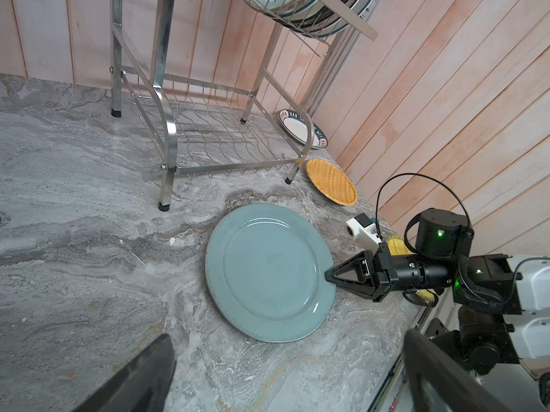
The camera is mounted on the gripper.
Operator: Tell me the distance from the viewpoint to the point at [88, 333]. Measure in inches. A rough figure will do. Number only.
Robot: 10
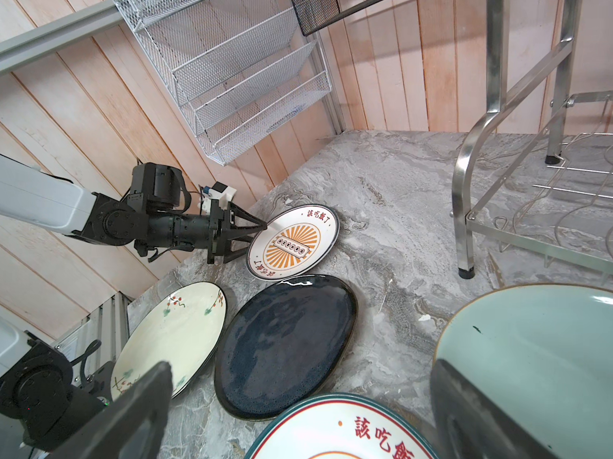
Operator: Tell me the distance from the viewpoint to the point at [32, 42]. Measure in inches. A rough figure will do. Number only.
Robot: 17
